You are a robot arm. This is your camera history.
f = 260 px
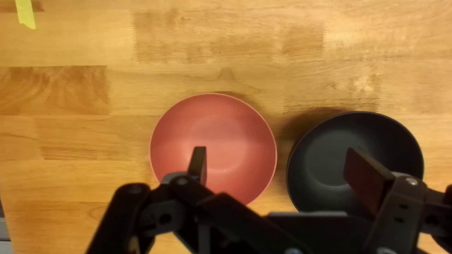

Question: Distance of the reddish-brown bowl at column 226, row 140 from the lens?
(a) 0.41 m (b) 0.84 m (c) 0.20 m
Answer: (a) 0.41 m

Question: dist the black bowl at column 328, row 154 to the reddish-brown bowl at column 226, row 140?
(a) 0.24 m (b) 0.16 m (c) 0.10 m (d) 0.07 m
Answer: (b) 0.16 m

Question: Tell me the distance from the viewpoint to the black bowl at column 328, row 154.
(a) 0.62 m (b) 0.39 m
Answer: (b) 0.39 m

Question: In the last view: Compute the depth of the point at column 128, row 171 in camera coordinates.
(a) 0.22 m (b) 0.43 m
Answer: (b) 0.43 m

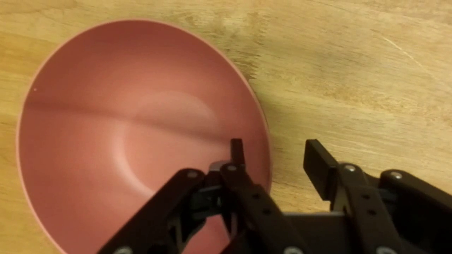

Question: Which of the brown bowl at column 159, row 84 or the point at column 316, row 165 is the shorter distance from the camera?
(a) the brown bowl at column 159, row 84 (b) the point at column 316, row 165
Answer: (b) the point at column 316, row 165

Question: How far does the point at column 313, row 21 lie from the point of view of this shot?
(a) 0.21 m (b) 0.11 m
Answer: (a) 0.21 m

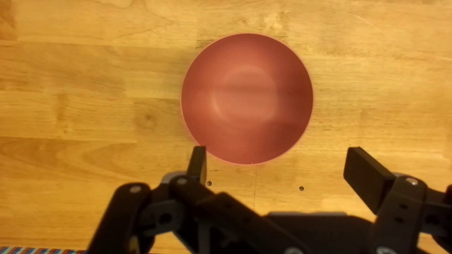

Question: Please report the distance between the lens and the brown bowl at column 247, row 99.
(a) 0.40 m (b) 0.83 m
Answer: (a) 0.40 m

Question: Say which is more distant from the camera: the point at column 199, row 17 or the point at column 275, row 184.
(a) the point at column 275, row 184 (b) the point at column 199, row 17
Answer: (a) the point at column 275, row 184

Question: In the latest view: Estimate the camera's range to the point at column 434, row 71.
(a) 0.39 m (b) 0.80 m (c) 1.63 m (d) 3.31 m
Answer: (a) 0.39 m

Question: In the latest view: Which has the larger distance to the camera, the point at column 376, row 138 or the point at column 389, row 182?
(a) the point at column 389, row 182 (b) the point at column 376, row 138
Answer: (b) the point at column 376, row 138

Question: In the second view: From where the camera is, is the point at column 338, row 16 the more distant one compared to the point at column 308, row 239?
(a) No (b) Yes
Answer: (b) Yes

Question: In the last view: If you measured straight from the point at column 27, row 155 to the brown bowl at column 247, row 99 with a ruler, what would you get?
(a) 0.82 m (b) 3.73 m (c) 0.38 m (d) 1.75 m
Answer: (c) 0.38 m

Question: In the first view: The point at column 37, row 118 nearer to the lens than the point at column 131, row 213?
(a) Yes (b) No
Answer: (b) No

